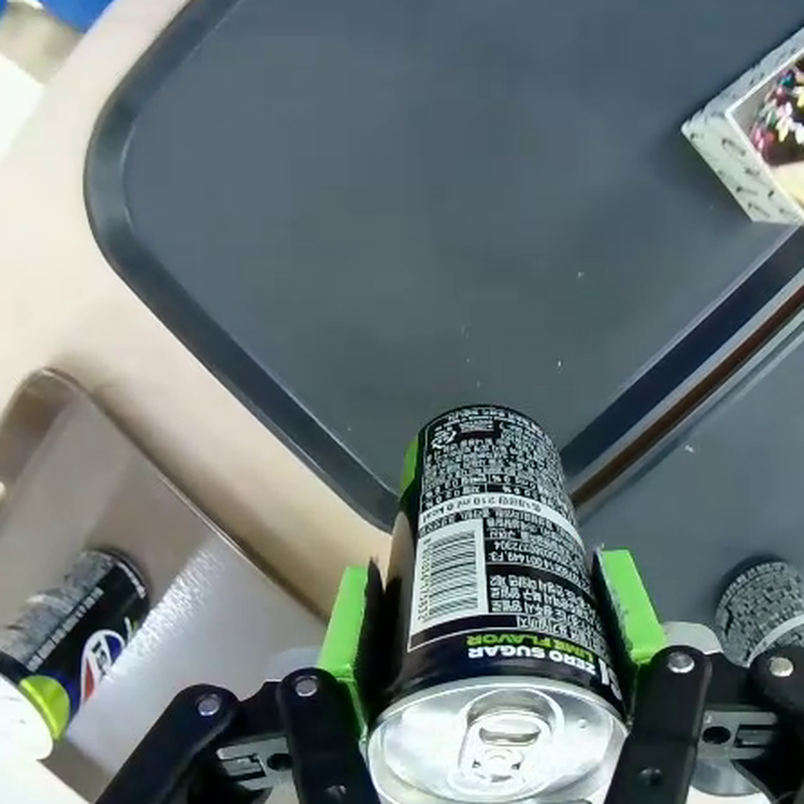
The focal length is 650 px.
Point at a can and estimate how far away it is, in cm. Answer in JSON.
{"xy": [503, 694], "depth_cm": 10.1}
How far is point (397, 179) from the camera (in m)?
0.256
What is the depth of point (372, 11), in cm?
23.5
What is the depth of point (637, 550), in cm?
30.1
